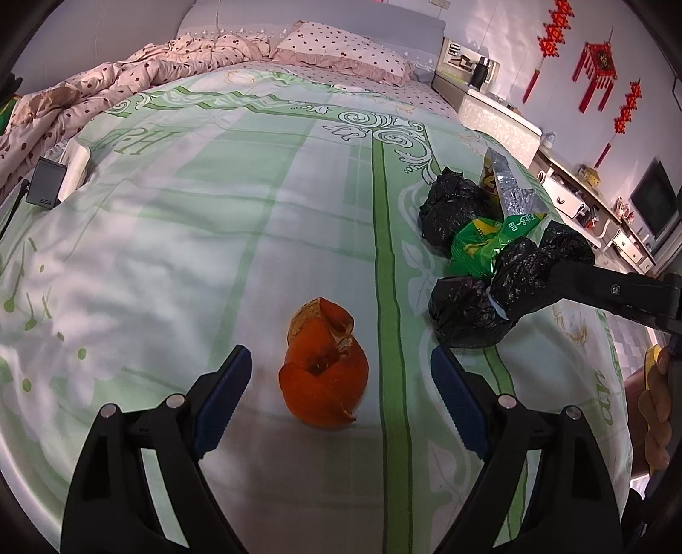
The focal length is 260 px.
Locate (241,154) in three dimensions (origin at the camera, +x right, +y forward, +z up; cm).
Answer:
(-11.7, 26.3, 14.2)

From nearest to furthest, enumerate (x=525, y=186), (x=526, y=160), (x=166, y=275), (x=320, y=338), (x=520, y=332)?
(x=320, y=338), (x=166, y=275), (x=520, y=332), (x=525, y=186), (x=526, y=160)

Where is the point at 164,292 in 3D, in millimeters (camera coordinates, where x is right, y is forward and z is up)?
(-121, 149, -10)

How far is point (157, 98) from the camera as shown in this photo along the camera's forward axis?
0.35 meters

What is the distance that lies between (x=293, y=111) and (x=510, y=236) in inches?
15.80

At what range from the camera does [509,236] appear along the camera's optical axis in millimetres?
140

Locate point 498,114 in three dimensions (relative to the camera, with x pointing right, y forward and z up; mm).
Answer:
(686, 836, 715)

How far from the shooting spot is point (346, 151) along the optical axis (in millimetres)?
312

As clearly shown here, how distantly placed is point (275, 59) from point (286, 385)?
1556mm

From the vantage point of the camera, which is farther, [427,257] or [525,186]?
[525,186]

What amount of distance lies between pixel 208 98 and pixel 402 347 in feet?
1.76

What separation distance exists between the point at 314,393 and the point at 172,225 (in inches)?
6.97

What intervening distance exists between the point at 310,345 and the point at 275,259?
8.2cm

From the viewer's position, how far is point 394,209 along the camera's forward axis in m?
0.25

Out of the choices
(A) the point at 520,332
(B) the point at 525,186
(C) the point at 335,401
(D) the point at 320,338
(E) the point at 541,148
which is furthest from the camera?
(E) the point at 541,148

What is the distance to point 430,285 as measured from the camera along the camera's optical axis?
0.664ft

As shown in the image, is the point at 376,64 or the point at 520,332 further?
the point at 376,64

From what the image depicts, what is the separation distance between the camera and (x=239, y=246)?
7.21 inches

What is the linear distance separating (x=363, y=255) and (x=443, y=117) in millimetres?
528

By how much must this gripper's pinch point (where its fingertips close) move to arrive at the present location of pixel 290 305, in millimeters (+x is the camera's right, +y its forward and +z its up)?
(-33, 33, 17)

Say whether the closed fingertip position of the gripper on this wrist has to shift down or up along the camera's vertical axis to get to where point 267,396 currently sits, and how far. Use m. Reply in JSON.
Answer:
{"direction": "down", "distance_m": 0.028}

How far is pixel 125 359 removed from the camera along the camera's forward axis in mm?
110

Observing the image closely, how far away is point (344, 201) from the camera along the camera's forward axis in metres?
0.24

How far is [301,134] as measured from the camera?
0.32 metres

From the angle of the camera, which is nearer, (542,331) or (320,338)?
(320,338)

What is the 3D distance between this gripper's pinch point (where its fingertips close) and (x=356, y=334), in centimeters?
3.2

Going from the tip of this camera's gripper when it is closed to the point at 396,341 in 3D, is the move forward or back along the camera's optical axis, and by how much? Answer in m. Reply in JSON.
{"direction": "forward", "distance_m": 0.033}
